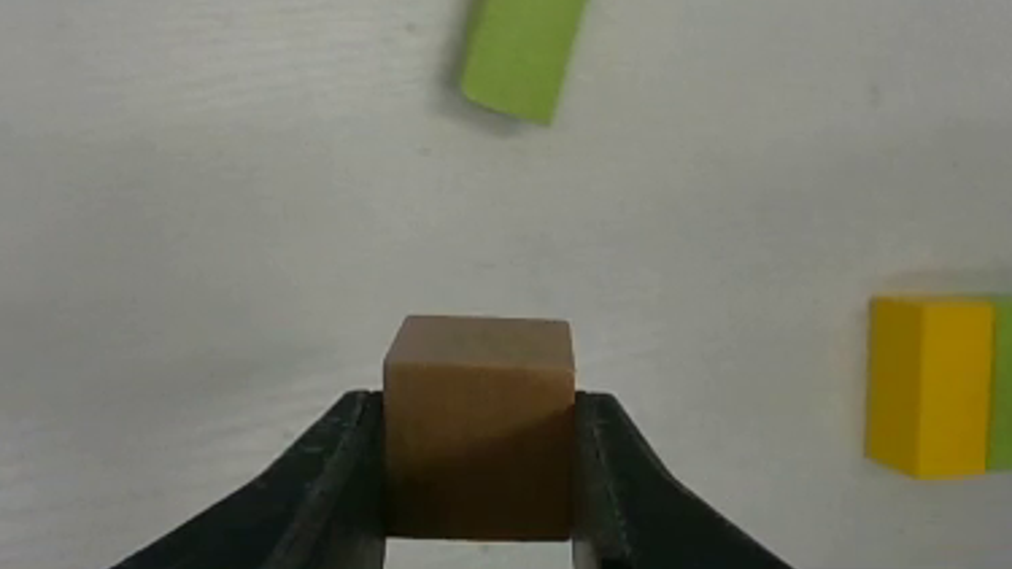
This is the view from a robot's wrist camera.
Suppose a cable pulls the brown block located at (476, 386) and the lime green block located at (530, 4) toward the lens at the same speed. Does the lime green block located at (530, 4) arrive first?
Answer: no
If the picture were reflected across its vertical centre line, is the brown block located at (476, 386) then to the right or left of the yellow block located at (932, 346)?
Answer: right
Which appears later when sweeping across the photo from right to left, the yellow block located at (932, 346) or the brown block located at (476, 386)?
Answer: the brown block
